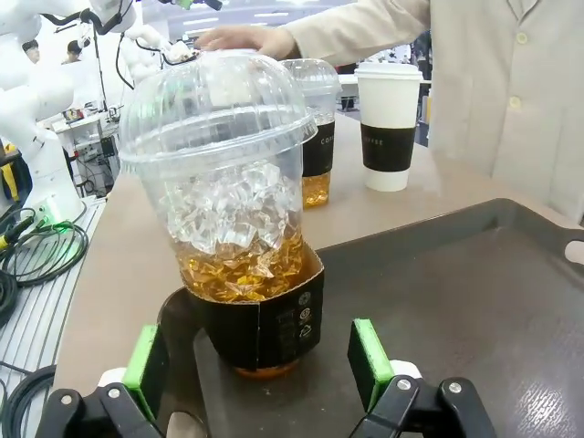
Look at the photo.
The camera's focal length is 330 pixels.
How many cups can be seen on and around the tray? There are three cups.
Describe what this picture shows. A robot gripper is near a clear cup of amber drink with a dark sleeve at the edge of a dark tray, with two more cups and a person in a light-coloured coat behind it.
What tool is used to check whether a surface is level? A spirit level
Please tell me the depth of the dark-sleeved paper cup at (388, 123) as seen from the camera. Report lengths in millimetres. 384 millimetres
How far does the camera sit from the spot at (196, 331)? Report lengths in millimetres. 229 millimetres
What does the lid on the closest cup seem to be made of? It seems to be made of clear plastic.
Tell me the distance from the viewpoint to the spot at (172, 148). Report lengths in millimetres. 114 millimetres
